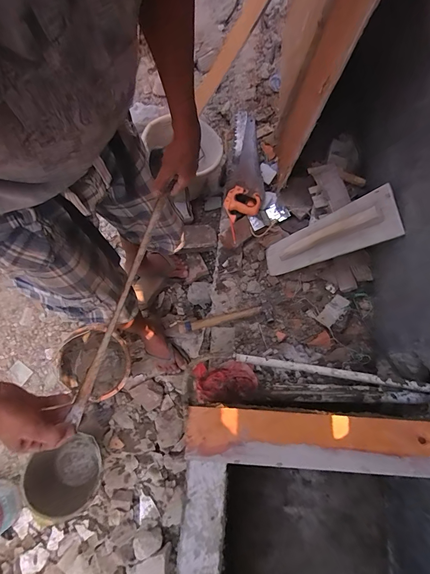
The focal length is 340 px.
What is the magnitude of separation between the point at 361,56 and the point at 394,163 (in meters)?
0.43

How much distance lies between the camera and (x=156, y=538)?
3.758 feet

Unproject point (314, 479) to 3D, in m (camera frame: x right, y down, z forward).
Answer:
(0.292, 0.566, 1.015)

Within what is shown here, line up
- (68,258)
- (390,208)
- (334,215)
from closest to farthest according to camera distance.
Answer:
(68,258)
(390,208)
(334,215)

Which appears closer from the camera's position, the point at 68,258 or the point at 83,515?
the point at 68,258

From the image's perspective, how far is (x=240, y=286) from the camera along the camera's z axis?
127.6cm

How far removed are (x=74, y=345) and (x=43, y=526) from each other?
23.69 inches

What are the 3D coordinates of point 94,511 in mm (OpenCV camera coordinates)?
(-414, 768, 1180)

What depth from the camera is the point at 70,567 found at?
1105 millimetres

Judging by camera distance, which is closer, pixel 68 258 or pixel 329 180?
pixel 68 258

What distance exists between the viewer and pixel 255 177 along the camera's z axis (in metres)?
1.34

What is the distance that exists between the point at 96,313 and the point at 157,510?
0.79 metres

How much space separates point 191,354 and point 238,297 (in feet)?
0.89

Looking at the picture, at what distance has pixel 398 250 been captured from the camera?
1.02 m

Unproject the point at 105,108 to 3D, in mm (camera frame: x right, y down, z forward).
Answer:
(-113, -183, 354)

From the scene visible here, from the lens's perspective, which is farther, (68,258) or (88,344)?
(88,344)

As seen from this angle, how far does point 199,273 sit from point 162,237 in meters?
0.45

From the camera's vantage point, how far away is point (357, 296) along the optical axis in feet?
3.85

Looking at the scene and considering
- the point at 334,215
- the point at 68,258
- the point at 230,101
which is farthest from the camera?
the point at 230,101

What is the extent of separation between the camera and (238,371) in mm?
1063

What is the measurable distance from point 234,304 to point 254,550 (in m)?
0.73

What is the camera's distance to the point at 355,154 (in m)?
1.28

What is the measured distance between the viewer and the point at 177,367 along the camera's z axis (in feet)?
4.08
